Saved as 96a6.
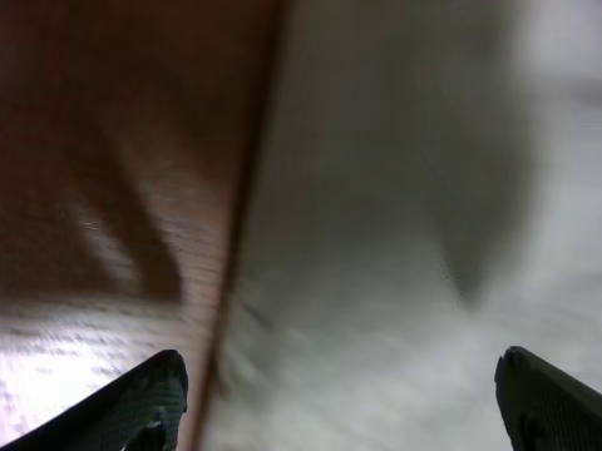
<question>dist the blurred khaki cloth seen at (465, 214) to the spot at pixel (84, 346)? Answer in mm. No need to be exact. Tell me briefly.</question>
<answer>Best guess: 125 millimetres.</answer>
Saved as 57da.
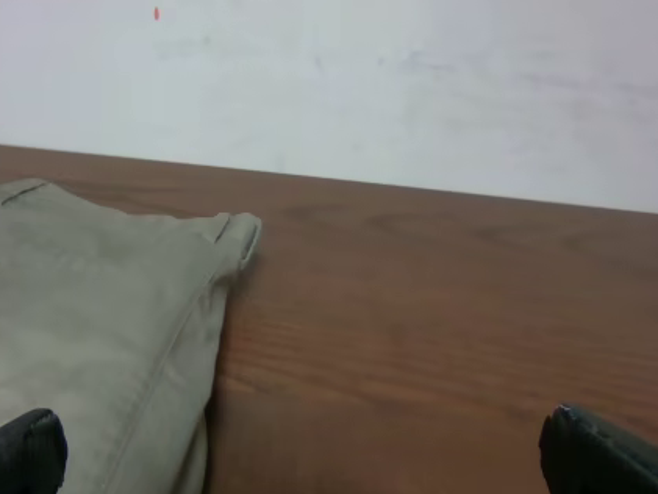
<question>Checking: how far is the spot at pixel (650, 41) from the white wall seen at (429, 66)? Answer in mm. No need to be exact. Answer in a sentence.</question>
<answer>It's about 228 millimetres.</answer>
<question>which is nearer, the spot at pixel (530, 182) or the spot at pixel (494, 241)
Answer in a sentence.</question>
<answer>It looks like the spot at pixel (494, 241) is nearer.</answer>
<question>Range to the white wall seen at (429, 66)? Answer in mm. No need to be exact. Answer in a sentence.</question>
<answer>It's 555 millimetres away.</answer>
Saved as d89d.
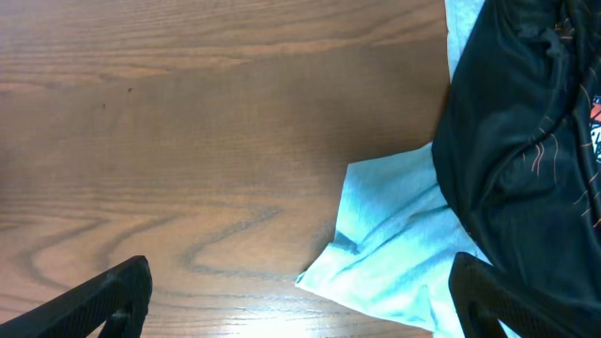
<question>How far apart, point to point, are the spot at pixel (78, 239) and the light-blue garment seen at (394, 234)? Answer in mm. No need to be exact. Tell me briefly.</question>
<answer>Around 336 millimetres.</answer>
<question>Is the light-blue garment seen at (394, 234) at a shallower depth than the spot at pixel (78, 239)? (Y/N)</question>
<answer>Y</answer>
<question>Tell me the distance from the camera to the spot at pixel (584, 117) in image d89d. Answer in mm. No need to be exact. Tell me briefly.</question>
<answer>Looks like 260 millimetres.</answer>
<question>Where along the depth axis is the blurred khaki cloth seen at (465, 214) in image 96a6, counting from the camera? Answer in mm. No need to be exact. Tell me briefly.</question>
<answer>Roughly 145 millimetres.</answer>
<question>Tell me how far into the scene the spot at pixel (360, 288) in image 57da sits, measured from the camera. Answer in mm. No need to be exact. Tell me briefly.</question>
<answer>About 427 millimetres from the camera.</answer>
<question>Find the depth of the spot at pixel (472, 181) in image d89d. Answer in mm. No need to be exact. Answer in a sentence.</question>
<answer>The spot at pixel (472, 181) in image d89d sits about 266 millimetres away.</answer>
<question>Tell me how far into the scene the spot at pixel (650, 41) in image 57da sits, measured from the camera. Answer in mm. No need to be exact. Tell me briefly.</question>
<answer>Close to 542 millimetres.</answer>
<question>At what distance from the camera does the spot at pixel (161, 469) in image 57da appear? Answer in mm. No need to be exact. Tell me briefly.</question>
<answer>Looks like 204 millimetres.</answer>
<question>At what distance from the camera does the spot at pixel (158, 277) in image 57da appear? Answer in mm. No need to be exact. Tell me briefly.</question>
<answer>About 299 millimetres from the camera.</answer>
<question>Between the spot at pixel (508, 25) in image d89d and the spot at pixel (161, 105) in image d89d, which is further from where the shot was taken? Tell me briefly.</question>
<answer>Probably the spot at pixel (161, 105) in image d89d.</answer>
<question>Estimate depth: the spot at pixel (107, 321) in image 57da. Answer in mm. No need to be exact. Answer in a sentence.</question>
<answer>It's 255 millimetres away.</answer>
